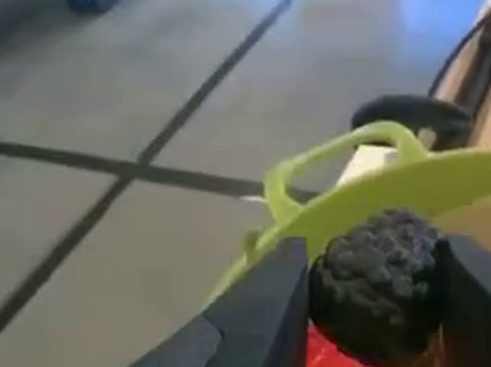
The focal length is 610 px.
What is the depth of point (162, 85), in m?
2.444
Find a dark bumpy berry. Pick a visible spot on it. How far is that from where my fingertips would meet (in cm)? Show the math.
Where the fingertips would meet: pixel (382, 264), depth: about 11.0 cm
Dark bumpy berry: pixel (373, 275), depth: about 9.9 cm
Forward = object depth - fingertip depth = 9.9 - 11.0 = -1.1 cm
Right of the fingertips: about -0.2 cm
Down from the fingertips: about 0.0 cm
Straight-line distance = sqrt(forward^2 + right^2 + down^2) = sqrt((-1.1)^2 + (-0.2)^2 + 0.0^2) = 1.1 cm
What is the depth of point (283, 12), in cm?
266.9
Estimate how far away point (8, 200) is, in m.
2.096
